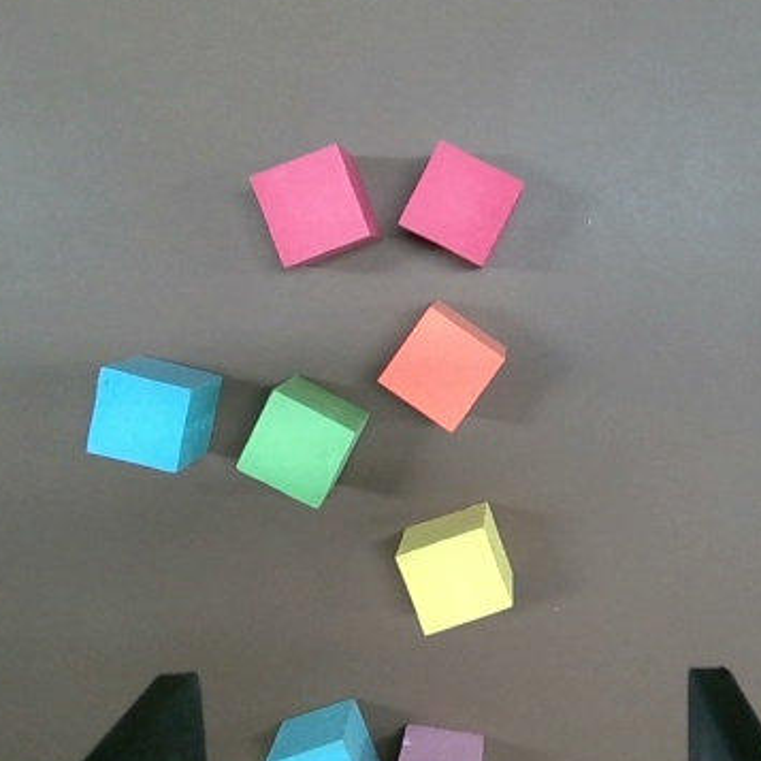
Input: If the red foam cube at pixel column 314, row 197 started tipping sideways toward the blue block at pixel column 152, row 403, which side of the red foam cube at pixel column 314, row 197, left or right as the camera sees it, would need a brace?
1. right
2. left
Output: 2.
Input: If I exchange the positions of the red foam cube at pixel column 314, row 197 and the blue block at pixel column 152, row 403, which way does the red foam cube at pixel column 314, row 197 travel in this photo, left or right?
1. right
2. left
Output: 2.
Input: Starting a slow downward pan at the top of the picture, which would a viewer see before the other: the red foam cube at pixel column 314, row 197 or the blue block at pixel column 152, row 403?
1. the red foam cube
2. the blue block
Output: 1.
